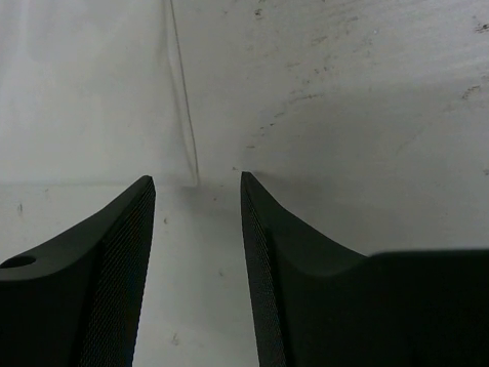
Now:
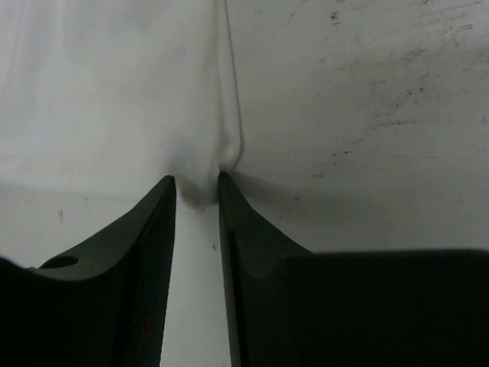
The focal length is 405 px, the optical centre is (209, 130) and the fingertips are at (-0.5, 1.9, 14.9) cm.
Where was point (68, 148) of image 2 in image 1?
[29, 143]
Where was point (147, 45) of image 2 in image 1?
[105, 43]
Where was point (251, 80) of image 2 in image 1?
[195, 68]
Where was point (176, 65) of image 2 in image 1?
[131, 59]
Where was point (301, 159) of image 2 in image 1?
[237, 133]
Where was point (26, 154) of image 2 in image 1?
out of view
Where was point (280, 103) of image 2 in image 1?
[218, 86]
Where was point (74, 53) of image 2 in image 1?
[37, 53]
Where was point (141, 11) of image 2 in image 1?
[100, 13]
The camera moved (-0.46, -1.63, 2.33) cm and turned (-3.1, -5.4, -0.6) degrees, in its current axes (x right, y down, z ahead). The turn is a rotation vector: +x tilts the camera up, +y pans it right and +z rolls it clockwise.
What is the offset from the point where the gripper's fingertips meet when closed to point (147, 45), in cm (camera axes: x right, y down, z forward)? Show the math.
Match in image 1: (105, 43)
Lens distortion: small
Without the rotation = (105, 43) rotated by (3.1, 5.4, 0.6) degrees = (145, 21)
Parallax in y = 21 - 45 = -24 px
Pixels from centre = 21 - 130 = -109 px
Depth = (focal length * move down - pixels from centre * move ahead) / parallax = (405 * (-1.63) - (-109) * 2.33) / (-24) = (-660.15 - (-253.97)) / (-24) = -406.18 / (-24) = 16.9 cm
Right of the camera = (x - centre x) * depth / focal length = (147 - 209) * 16.9 / 405 = -2.6 cm
Down from the camera = (y - centre y) * depth / focal length = (45 - 130) * 16.9 / 405 = -3.5 cm
Offset = (right, down, depth) - fingertips = (-2.6, -3.5, 16.9) - (-0.5, 1.9, 14.9) = (-2.1, -5.4, 2.0) cm
Between the fingers? no
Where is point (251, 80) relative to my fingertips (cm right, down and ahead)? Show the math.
Match in image 1: (195, 68)
Lens distortion: small
Without the rotation = (195, 68) rotated by (3.1, 5.4, 0.6) degrees = (234, 45)
Parallax in y = 45 - 80 = -35 px
Pixels from centre = 45 - 130 = -85 px
Depth = (focal length * move down - pixels from centre * move ahead) / parallax = (405 * (-1.63) - (-85) * 2.33) / (-35) = (-660.15 - (-198.05)) / (-35) = -462.1 / (-35) = 13.2 cm
Right of the camera = (x - centre x) * depth / focal length = (251 - 209) * 13.2 / 405 = 1.4 cm
Down from the camera = (y - centre y) * depth / focal length = (80 - 130) * 13.2 / 405 = -1.6 cm
Offset = (right, down, depth) - fingertips = (1.4, -1.6, 13.2) - (-0.5, 1.9, 14.9) = (1.9, -3.5, -1.7) cm
Between the fingers? no
